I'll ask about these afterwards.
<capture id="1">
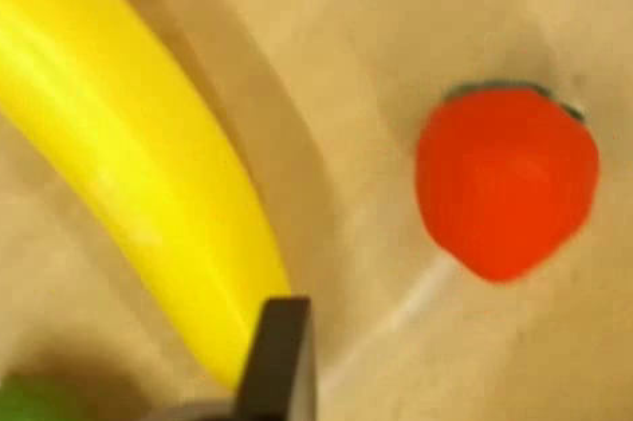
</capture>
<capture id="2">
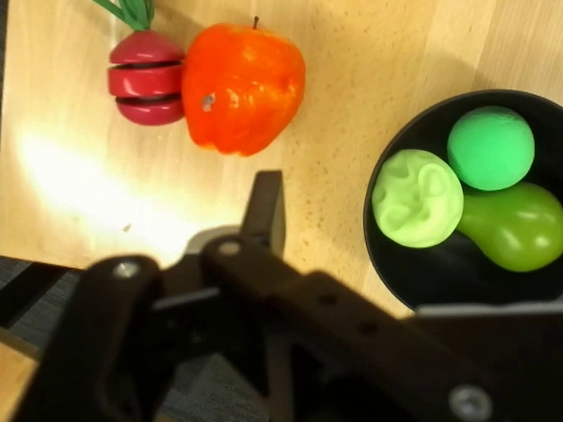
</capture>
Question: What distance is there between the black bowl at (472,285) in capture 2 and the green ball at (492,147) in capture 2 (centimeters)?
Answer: 13.1 cm.

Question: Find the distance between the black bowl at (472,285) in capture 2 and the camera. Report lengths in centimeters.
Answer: 41.3 cm.

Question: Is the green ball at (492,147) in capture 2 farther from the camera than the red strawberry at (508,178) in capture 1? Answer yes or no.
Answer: Yes.

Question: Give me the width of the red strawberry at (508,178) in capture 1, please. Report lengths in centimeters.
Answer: 4.7 cm.

